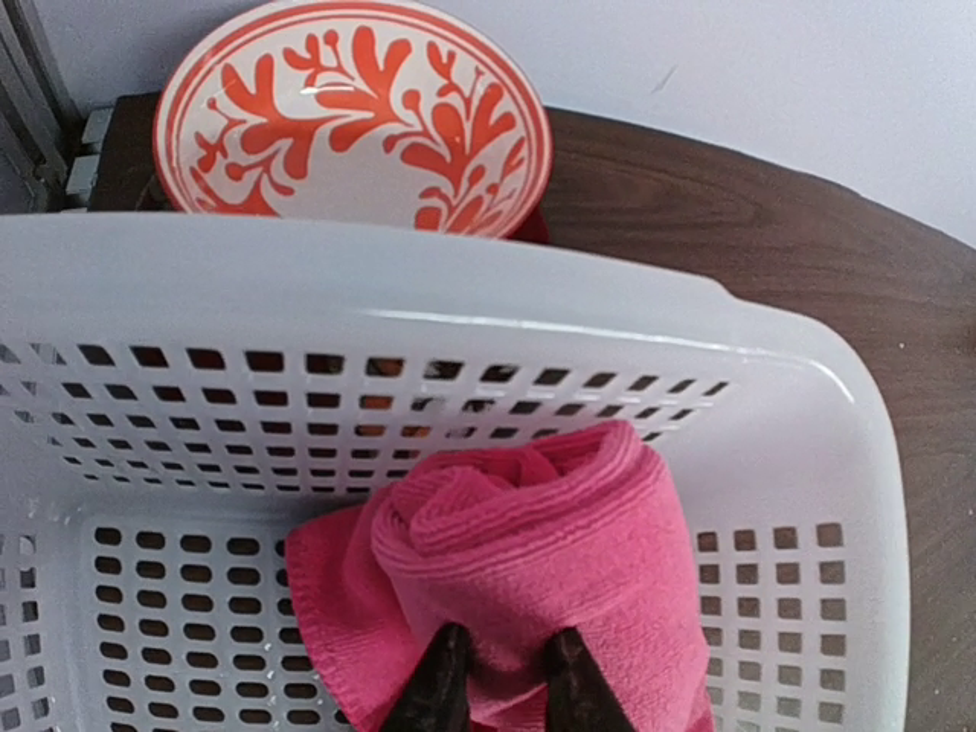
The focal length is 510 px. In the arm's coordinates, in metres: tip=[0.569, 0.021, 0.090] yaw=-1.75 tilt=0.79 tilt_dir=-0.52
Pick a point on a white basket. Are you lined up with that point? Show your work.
White basket: pixel (188, 374)
Where the gripper would land, going straight down: (506, 648)
Offset right in the picture ≈ -0.062 m
Offset up in the picture ≈ 0.047 m
Picture right, in the arm's axes = (cos(yaw), sin(yaw)) = (cos(-1.75), sin(-1.75)) = (-0.178, -0.984)
Picture up, in the arm's axes = (-sin(yaw), cos(yaw)) = (0.984, -0.178)
Move = offset right × picture right + offset up × picture up = -0.062 × (-0.178, -0.984) + 0.047 × (0.984, -0.178) = (0.057, 0.053) m
New position = tip + move = (0.569, 0.021) + (0.057, 0.053) = (0.626, 0.074) m
Length of the move = √(0.057² + 0.053²) = 0.078 m
Lined up (within 0.02 m)? 0.078 ≥ 0.02, so no
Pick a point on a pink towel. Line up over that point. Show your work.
Pink towel: pixel (520, 545)
Where the gripper would land, going straight down: (506, 648)
Offset right in the picture ≈ -0.001 m
Offset up in the picture ≈ 0.021 m
Picture right, in the arm's axes = (cos(yaw), sin(yaw)) = (cos(-1.75), sin(-1.75)) = (-0.178, -0.984)
Picture up, in the arm's axes = (-sin(yaw), cos(yaw)) = (0.984, -0.178)
Move = offset right × picture right + offset up × picture up = -0.001 × (-0.178, -0.984) + 0.021 × (0.984, -0.178) = (0.021, -0.003) m
New position = tip + move = (0.569, 0.021) + (0.021, -0.003) = (0.590, 0.018) m
Length of the move = √(0.021² + (-0.003)²) = 0.021 m
Lined up before moving (within 0.02 m)? 0.021 ≥ 0.02, so no
